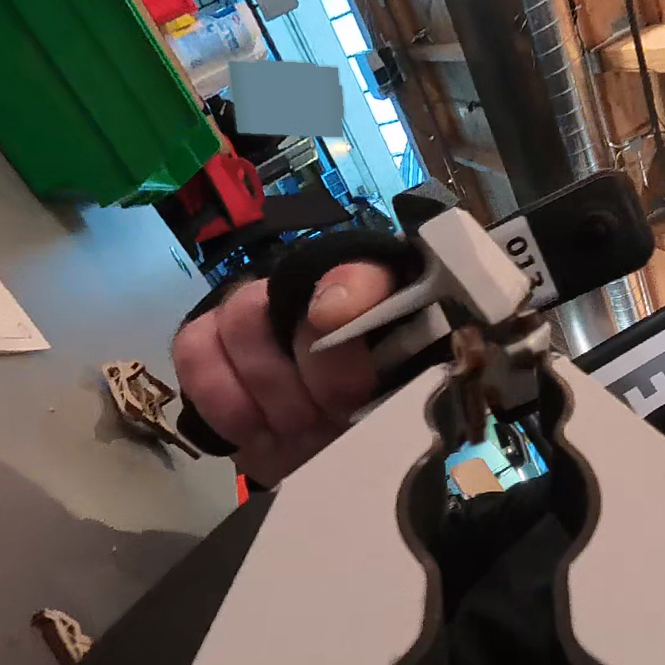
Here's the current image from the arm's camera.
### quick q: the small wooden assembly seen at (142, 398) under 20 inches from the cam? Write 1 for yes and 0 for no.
1

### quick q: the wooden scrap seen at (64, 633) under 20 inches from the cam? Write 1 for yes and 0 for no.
1

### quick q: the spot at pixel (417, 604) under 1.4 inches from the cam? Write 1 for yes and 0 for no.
0

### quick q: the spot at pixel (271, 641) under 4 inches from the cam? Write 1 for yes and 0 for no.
1

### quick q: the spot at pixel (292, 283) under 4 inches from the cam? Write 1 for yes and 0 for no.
0

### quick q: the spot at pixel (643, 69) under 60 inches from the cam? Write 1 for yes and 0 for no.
0

